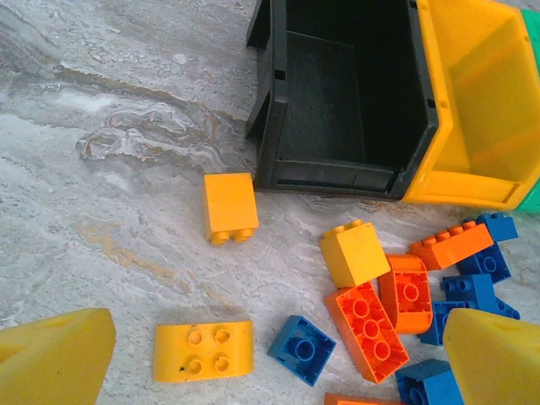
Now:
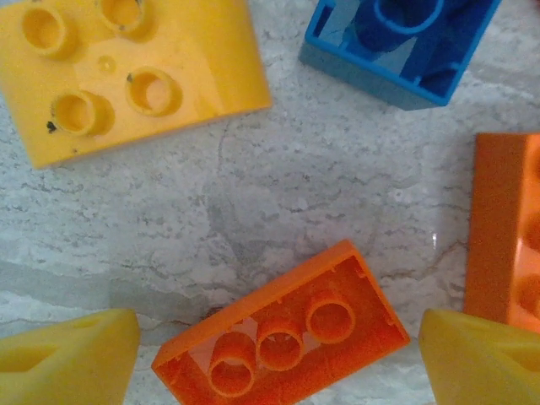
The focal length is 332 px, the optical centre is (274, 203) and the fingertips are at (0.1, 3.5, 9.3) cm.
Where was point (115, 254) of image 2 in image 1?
out of view
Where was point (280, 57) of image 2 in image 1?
[259, 349]
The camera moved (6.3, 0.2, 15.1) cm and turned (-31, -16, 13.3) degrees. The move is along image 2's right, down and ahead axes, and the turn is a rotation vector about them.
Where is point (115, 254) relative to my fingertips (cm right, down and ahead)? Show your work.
Same point in image 1: out of view, so can't triangulate
Depth by eye ≈ 9.6 cm
Right of the camera = (x - centre x) · depth / focal length = (115 - 274) · 9.6 / 332 = -4.6 cm
Down from the camera = (y - centre y) · depth / focal length = (254 - 203) · 9.6 / 332 = 1.5 cm
Offset = (right, down, depth) - fingertips = (-4.6, 1.5, 9.6) - (0.1, 3.5, 9.3) = (-4.7, -2.0, 0.3) cm
Is that point where the fingertips would close? maybe
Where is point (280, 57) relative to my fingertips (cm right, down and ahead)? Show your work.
Same point in image 1: (259, 349)
Lens distortion: small
Corrected for the turn = (259, 349) rotated by (31, 16, -13.3) degrees = (364, 151)
Shift in y = 151 - 57 = 94 px
Pixels from centre = 151 - 203 = -52 px
Depth = (focal length · move down - pixels from centre · move ahead) / shift = (332 · 0.2 - (-52) · 15.1) / 94 = (66.4 - (-785.2)) / 94 = 851.6 / 94 = 9.1 cm
Right of the camera = (x - centre x) · depth / focal length = (280 - 274) · 9.1 / 332 = 0.2 cm
Down from the camera = (y - centre y) · depth / focal length = (57 - 203) · 9.1 / 332 = -4.0 cm
Offset = (right, down, depth) - fingertips = (0.2, -4.0, 9.1) - (0.1, 3.5, 9.3) = (0.1, -7.5, -0.2) cm
Is that point where the fingertips would close? no
